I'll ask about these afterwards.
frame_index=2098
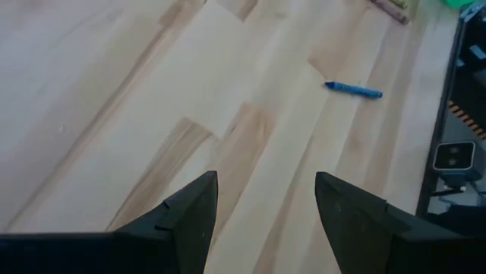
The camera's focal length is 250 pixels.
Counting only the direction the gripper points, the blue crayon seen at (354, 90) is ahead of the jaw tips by 22.0cm.
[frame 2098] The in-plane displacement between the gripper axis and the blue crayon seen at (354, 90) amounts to 13.0cm right and 0.7cm up.
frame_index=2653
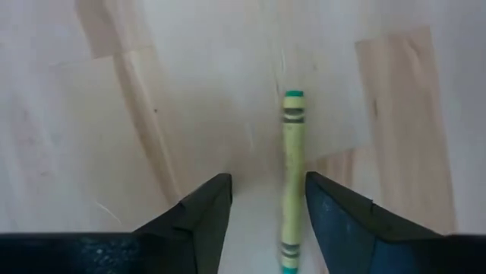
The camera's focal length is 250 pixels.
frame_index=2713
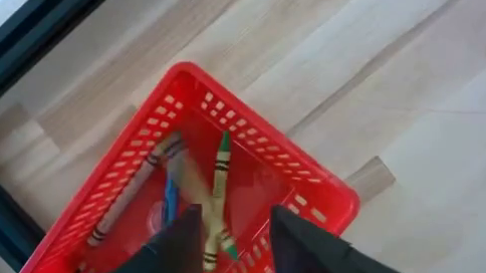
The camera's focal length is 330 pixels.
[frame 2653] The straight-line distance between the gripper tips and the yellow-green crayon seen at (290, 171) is 1.2cm.
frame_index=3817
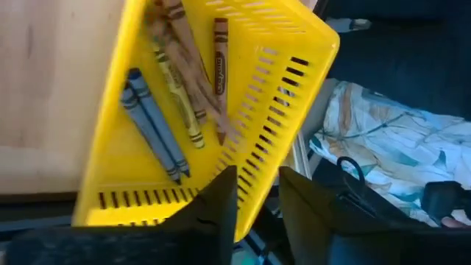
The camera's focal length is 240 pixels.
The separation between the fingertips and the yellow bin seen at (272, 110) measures 6.4cm.
